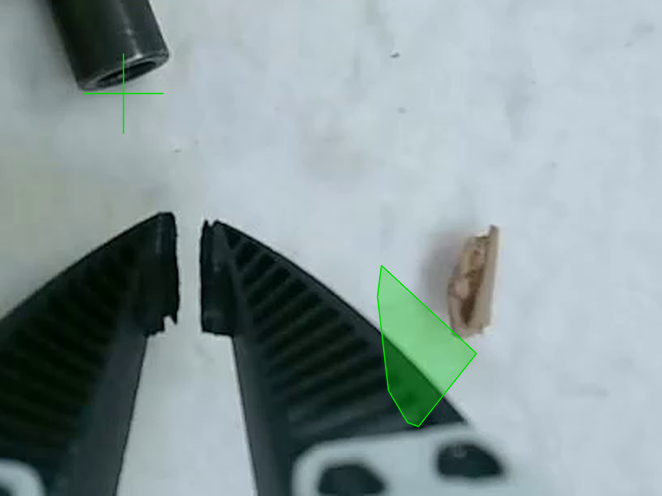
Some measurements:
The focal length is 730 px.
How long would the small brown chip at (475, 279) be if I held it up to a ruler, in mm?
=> 20 mm
